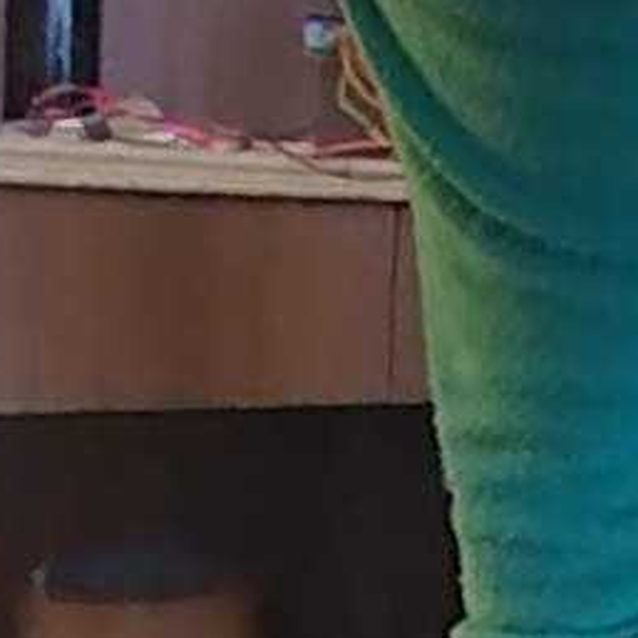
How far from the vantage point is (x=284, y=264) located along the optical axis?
1024mm

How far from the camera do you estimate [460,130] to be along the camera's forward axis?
10.32 inches

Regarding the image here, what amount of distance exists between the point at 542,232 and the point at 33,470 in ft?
4.57

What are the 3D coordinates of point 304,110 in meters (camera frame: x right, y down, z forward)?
(-0.016, -0.226, 1.663)

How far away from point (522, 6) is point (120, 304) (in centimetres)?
74.9

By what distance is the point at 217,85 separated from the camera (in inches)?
61.73

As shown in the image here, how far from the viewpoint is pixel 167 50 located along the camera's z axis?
4.963ft

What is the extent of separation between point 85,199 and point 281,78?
2.299 feet

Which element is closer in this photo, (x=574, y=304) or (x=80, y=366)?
(x=574, y=304)

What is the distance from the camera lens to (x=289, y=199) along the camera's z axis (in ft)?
3.36

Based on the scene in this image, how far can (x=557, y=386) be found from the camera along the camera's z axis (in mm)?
266

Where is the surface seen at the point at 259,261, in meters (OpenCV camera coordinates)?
(-0.040, -0.038, 1.015)

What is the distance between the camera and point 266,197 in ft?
3.34

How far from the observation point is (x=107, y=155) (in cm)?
101.0

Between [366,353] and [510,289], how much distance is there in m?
0.81

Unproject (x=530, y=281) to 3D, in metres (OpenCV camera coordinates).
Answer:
(0.036, -0.006, 0.261)

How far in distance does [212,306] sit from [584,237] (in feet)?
2.49

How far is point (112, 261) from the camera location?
971 mm

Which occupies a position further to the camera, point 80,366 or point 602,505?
point 80,366
